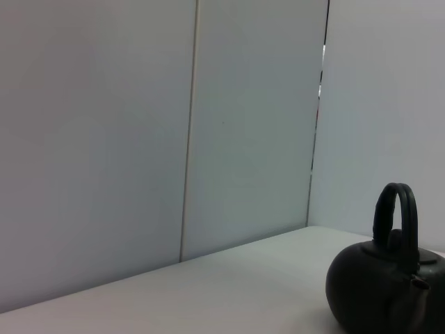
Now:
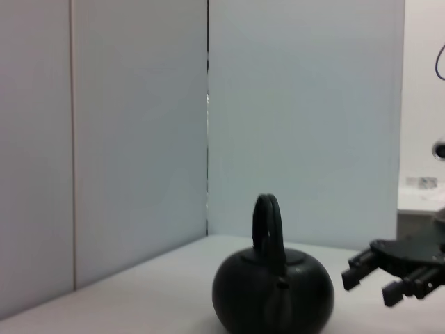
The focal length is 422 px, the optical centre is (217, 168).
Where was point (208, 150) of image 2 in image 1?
[317, 137]
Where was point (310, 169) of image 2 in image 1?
[433, 165]
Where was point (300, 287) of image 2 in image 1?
[434, 289]
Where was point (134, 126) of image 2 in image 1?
[247, 106]
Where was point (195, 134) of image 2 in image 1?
[305, 119]
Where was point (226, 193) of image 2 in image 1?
[332, 183]
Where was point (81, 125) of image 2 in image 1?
[198, 101]
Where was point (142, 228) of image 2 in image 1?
[245, 210]
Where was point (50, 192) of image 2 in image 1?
[166, 163]
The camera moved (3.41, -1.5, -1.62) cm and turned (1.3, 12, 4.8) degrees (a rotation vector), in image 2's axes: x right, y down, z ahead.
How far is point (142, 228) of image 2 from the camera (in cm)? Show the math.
In image 1: (245, 210)
Lens distortion: small
With the camera's turn undone = (245, 210) rotated by (-1.3, -12, -4.8) degrees = (160, 221)
Parallax in x = 160 - 142 = 18 px
Pixels from centre = 160 - 217 = -57 px
Depth = (focal length * move right - pixels from centre * move ahead) / parallax = (422 * 3.41 - (-57) * (-1.62)) / 18 = (1439.02 - 92.34) / 18 = 1346.68 / 18 = 74.8 cm
